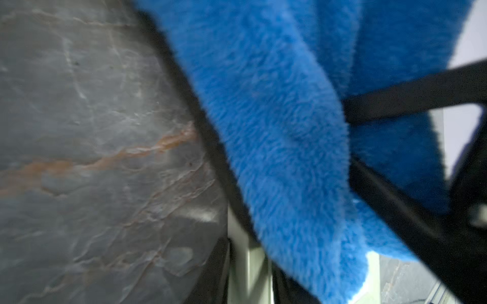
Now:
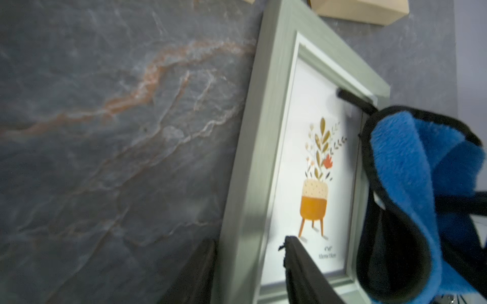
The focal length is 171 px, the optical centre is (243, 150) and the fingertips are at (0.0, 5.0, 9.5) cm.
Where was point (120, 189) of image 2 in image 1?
[165, 220]
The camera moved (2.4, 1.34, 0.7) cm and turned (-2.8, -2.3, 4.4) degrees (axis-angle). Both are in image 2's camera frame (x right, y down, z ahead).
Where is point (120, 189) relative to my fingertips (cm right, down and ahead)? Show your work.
Match in image 1: (165, 220)
Lens distortion: small
Corrected for the turn = (165, 220) rotated by (2.8, 2.3, -4.4) degrees = (180, 215)
Disparity in x = 180 − 120 = 60 px
Pixels from centre = 180 − 243 = -63 px
Depth = (focal length × move right − pixels from centre × move ahead) ÷ disparity = (171 × 2.4 − (-63) × 0.7) ÷ 60 = (410.4 − (-44.1)) ÷ 60 = 454.5 ÷ 60 = 7.6 cm
Right of the camera = (x − centre x) × depth ÷ focal length = (120 − 243) × 7.6 ÷ 171 = -5.5 cm
Down from the camera = (y − centre y) × depth ÷ focal length = (189 − 150) × 7.6 ÷ 171 = 1.7 cm
Offset = (right, down, depth) − fingertips = (-5.5, 1.7, 7.6) − (0.0, 5.0, 9.5) = (-5.5, -3.3, -1.9) cm
Is that point where the fingertips would close? no
